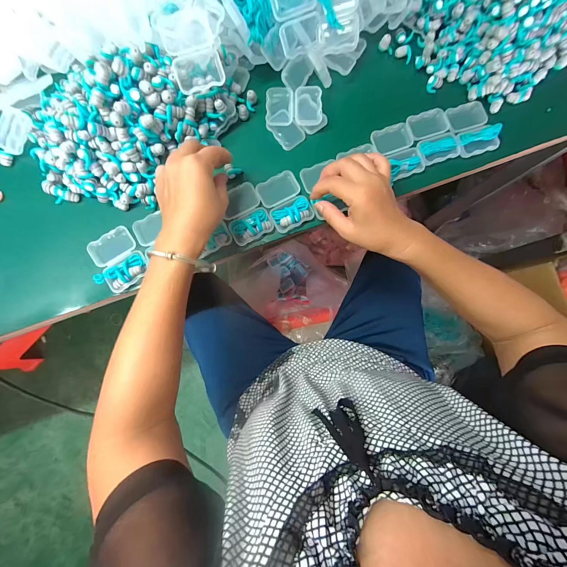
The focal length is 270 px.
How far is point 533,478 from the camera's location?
0.196m

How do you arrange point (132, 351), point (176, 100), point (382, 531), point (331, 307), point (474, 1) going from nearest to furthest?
point (382, 531)
point (132, 351)
point (176, 100)
point (474, 1)
point (331, 307)

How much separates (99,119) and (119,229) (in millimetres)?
127

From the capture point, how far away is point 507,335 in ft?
1.020

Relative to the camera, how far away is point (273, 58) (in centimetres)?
36.6

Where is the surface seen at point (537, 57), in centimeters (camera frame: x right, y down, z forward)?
(35.8, -31.9, 38.0)

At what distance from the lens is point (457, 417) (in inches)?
10.71

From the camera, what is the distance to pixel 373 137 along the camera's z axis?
15.14 inches

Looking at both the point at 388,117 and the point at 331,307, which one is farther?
the point at 331,307

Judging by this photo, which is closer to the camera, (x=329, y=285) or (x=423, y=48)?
(x=423, y=48)

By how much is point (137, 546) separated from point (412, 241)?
1.142ft

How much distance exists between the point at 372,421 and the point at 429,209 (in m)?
1.004

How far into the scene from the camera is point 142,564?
174mm

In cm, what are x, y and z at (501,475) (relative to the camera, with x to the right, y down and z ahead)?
(15.7, 13.8, 19.3)

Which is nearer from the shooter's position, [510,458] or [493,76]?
[510,458]

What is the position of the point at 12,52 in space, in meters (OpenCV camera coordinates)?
(-0.364, -0.310, 0.362)

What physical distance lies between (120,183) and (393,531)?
43.9cm

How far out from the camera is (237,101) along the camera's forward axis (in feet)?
1.269

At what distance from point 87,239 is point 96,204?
4.8cm

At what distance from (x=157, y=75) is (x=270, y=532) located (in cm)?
46.0

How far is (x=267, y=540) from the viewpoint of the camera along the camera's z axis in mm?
191

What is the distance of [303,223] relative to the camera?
0.364m

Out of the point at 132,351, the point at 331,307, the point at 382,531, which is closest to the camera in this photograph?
the point at 382,531
